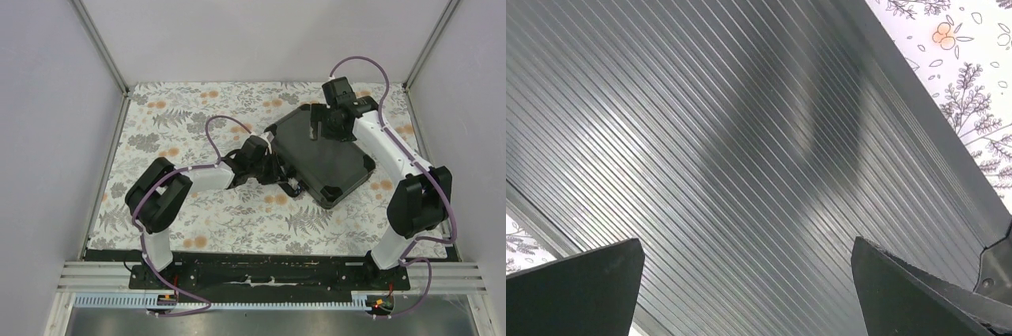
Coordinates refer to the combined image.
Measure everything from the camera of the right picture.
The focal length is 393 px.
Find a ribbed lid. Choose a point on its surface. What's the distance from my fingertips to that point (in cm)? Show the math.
Where the fingertips would meet: at (745, 249), depth ≈ 14.9 cm
Ribbed lid: at (713, 163), depth ≈ 19.3 cm
Forward = object depth − fingertip depth = 19.3 − 14.9 = 4.4 cm
Right of the fingertips ≈ -1.6 cm
Down from the fingertips ≈ -3.7 cm
Straight-line distance = √(forward² + right² + down²) = √(4.4² + (-1.6)² + (-3.7)²) = 6.0 cm
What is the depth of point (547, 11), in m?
0.172
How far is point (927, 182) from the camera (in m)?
0.193
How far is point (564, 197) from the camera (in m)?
0.202
